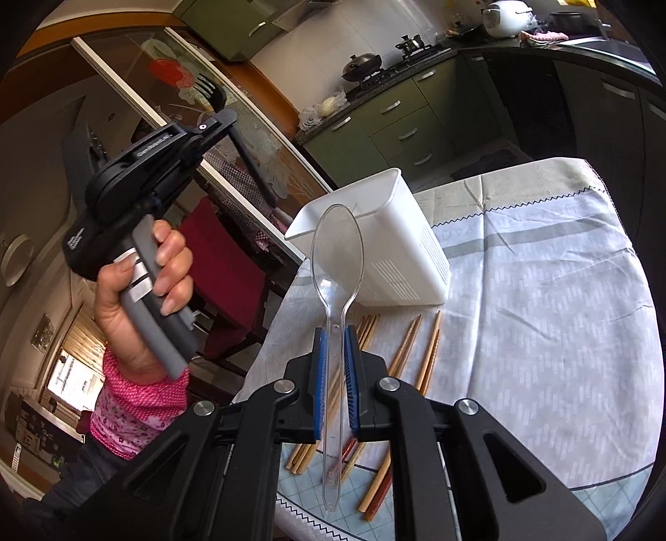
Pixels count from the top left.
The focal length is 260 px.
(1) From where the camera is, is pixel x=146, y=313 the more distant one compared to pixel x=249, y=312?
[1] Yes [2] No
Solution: 2
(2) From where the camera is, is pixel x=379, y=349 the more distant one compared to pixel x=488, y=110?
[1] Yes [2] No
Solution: 2
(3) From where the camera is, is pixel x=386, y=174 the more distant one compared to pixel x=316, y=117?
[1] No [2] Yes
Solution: 1
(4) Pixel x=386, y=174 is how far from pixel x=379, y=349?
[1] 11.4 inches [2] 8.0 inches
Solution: 2
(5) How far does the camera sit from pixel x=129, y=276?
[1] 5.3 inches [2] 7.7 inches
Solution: 1
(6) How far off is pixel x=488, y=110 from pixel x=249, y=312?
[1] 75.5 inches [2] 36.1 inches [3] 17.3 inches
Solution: 1
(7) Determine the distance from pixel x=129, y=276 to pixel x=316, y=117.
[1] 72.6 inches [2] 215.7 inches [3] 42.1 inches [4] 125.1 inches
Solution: 1
